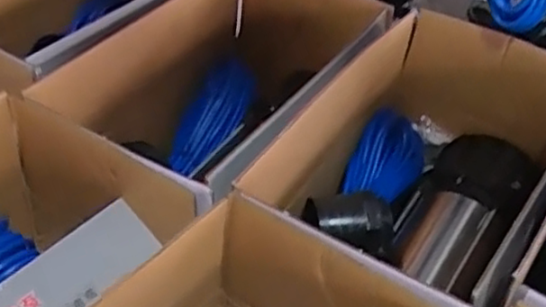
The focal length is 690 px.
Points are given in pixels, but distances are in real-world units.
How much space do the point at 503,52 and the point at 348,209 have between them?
10.70 inches

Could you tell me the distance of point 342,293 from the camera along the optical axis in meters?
0.534

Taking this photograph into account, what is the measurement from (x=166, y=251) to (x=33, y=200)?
261 millimetres

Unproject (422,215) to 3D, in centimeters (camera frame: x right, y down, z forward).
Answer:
(17.3, 7.2, 79.5)

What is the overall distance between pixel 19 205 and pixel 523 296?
1.604 ft

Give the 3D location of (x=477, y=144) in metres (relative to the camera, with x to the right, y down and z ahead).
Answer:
(0.250, -0.011, 0.838)

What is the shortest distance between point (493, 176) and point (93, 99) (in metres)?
0.466

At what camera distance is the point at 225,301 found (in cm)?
64.6

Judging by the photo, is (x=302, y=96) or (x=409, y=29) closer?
(x=302, y=96)

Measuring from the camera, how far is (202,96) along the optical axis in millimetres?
898

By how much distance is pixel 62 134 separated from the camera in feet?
2.079

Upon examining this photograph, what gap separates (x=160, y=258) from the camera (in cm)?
51.0

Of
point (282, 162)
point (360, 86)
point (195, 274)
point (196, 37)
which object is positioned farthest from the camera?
point (196, 37)

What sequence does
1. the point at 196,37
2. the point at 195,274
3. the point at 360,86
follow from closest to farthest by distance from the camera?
1. the point at 195,274
2. the point at 360,86
3. the point at 196,37

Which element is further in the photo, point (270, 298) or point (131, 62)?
point (131, 62)

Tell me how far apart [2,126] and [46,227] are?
0.139 metres

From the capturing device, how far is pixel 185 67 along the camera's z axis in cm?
88.9

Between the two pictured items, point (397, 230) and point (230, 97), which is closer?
point (397, 230)

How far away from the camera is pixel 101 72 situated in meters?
0.760

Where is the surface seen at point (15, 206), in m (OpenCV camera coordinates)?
(-0.261, 0.054, 0.703)

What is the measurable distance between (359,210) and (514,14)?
0.281 meters

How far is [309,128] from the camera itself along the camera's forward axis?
0.679 meters

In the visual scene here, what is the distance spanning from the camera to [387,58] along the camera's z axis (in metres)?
0.794
